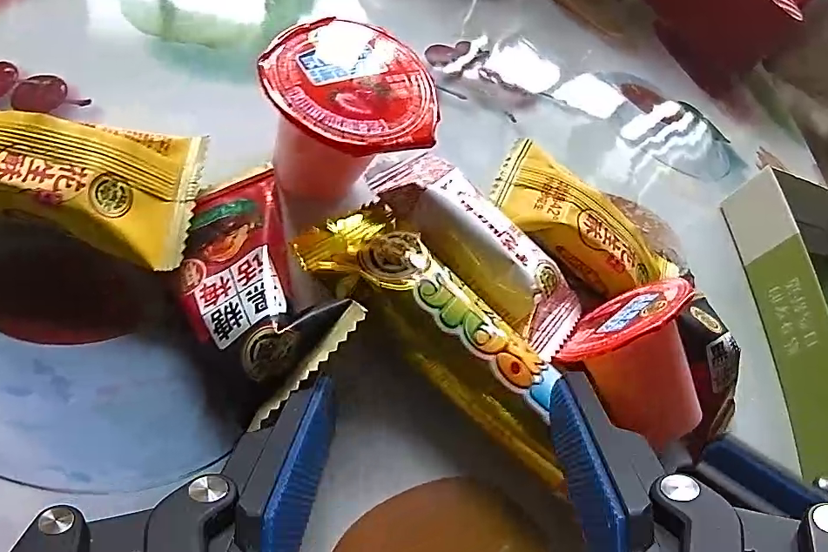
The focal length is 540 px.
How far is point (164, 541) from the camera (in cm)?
6.3
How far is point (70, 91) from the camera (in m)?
0.134
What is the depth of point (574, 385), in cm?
11.1
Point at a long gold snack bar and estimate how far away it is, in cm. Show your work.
Pixel: (366, 257)
Opposite edges: (420, 371), (482, 301)
Apparent size = √((482 − 420)² + (371 − 301)²) = 94 px
True size ≈ 2.4 cm
Distance from the camera = focal length × true size ÷ apparent size = 540 × 2.4 ÷ 94 = 13.8 cm
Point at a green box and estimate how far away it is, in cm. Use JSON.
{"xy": [821, 299], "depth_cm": 19.6}
